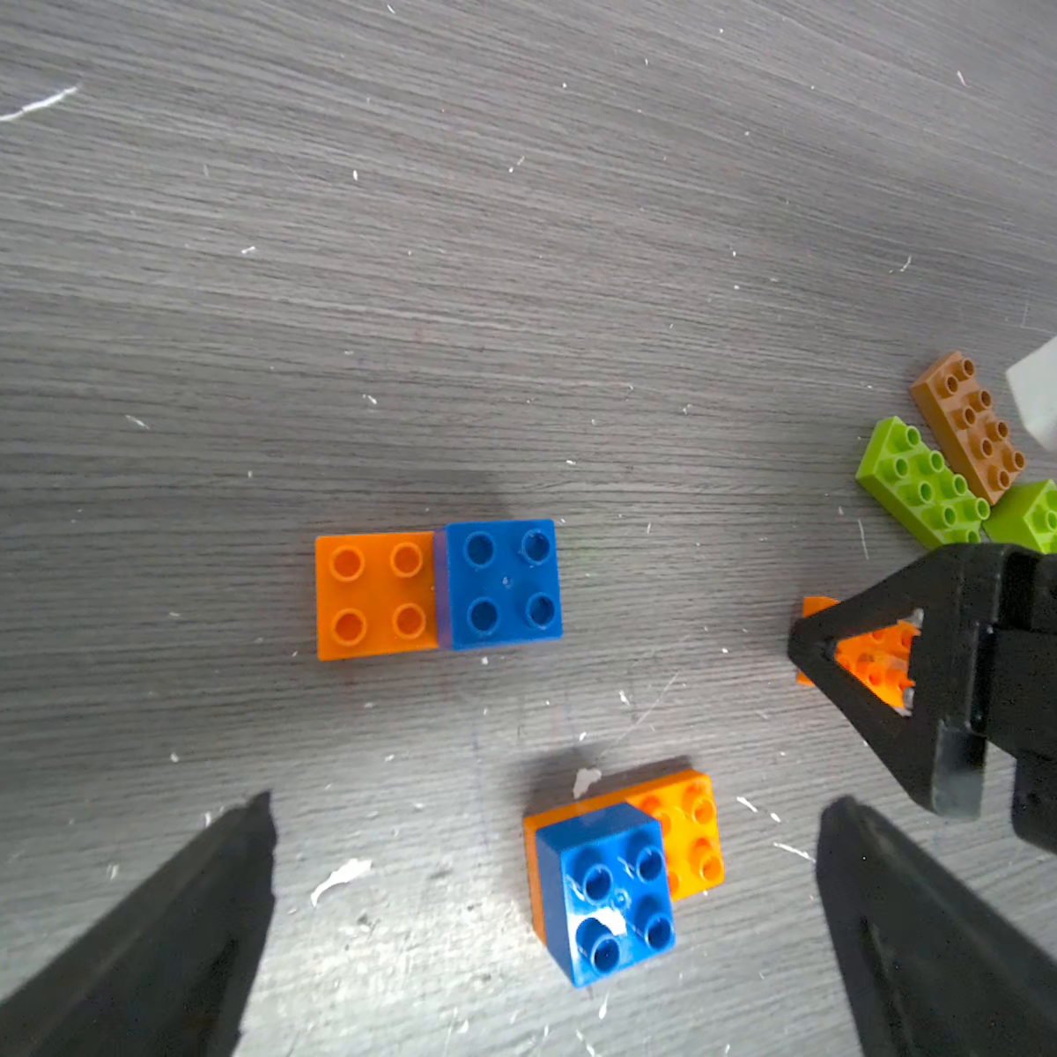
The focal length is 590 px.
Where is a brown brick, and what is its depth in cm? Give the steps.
Pixel: (968, 425)
Edge pixels: (932, 365), (1005, 493)
Size in pixels = sqrt((1005 - 932)^2 + (493 - 365)^2) = 147 px
Physical size: about 6.4 cm
Depth = focal length * physical size / size in pixels = 590 * 6.4 / 147 = 25.7 cm
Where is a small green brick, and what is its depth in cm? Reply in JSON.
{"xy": [1034, 517], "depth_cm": 27.2}
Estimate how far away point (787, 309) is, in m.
0.26
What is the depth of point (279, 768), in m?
0.16
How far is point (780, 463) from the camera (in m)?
0.24
